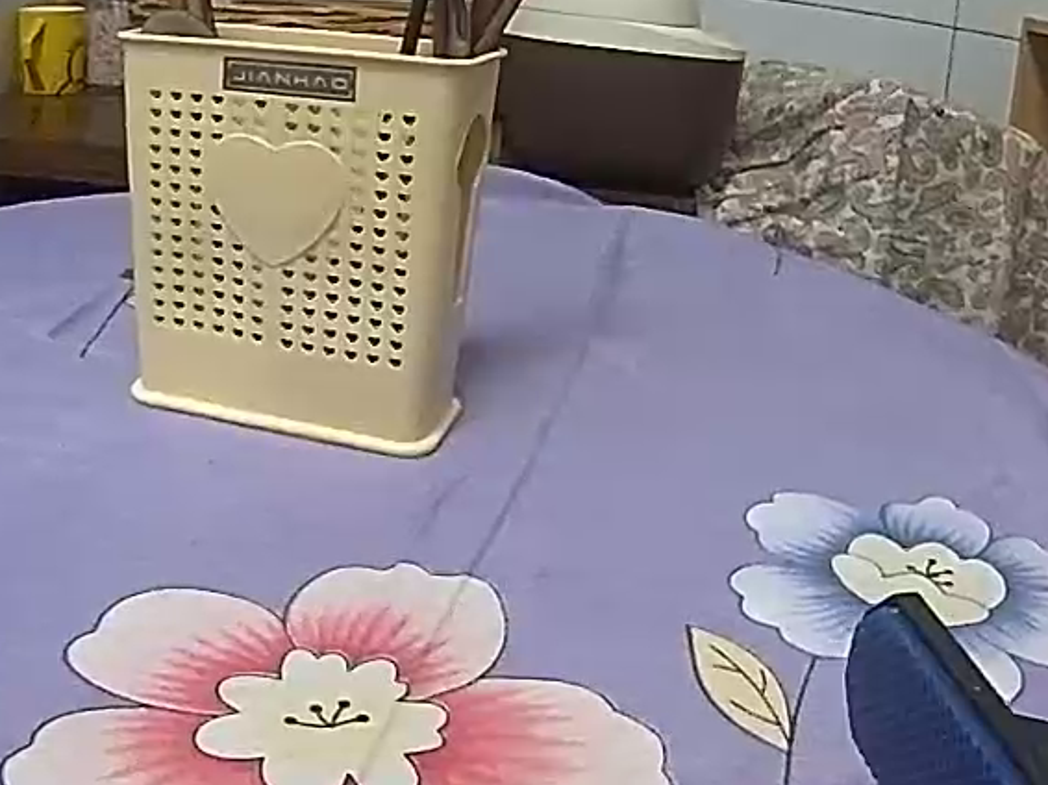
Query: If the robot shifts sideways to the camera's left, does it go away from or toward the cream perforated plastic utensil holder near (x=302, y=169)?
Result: Toward
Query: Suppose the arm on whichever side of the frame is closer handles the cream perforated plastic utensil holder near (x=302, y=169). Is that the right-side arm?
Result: No
